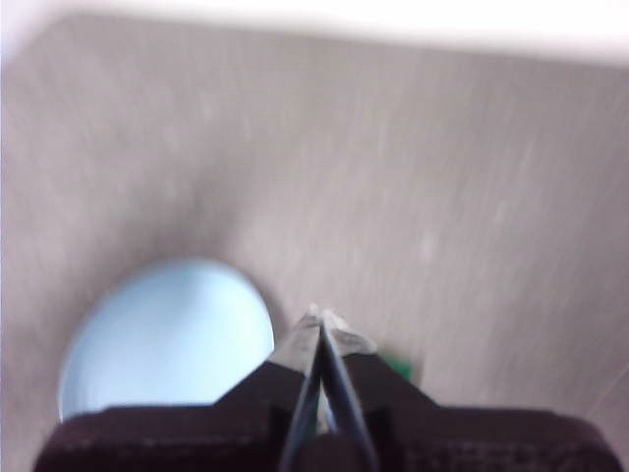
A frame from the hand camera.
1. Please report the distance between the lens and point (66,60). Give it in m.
Maybe 0.737 m.
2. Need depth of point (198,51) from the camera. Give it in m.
Maybe 0.704 m.
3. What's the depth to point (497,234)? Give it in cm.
Approximately 45.8 cm.
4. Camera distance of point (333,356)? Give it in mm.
Estimated at 102 mm.
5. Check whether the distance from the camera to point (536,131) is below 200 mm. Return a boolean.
False
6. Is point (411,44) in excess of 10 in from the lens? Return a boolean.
True
